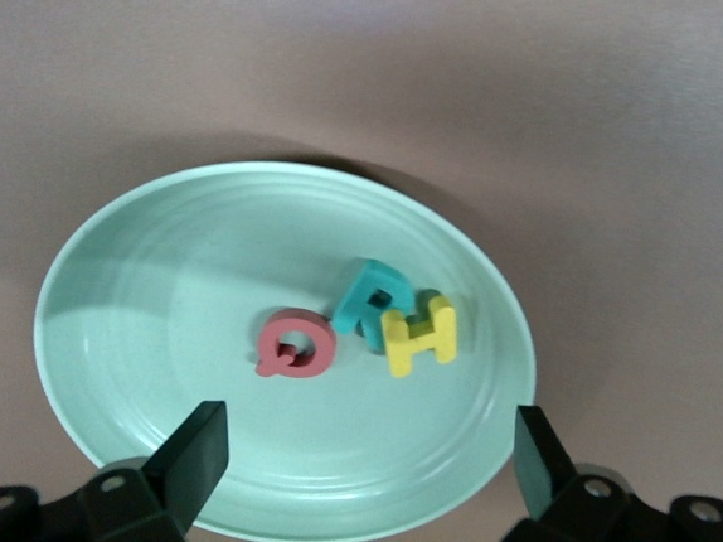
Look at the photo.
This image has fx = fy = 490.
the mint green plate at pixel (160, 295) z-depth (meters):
0.204
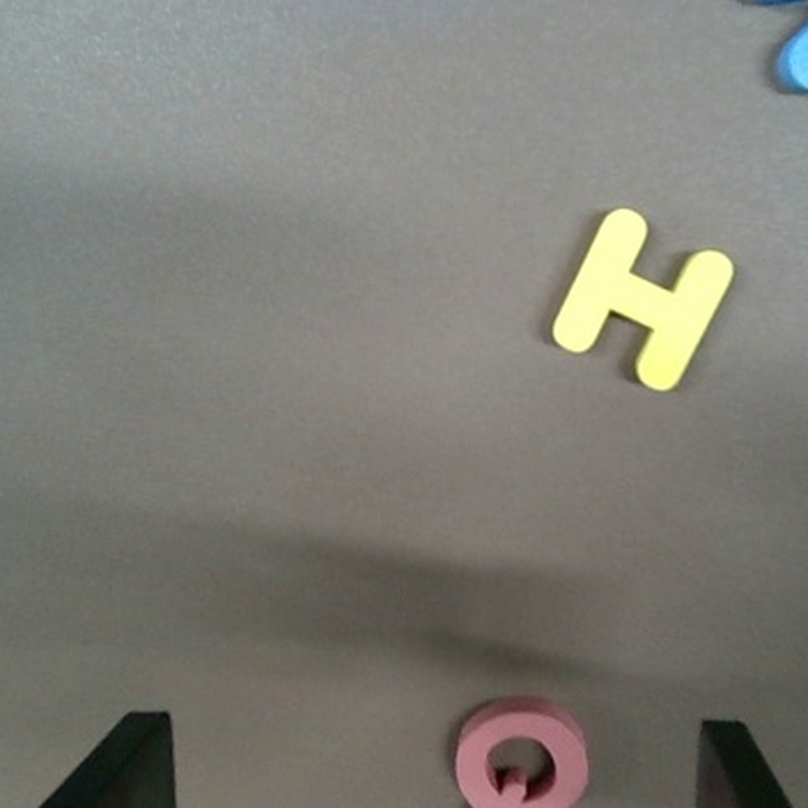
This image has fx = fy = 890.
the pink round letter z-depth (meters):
0.222
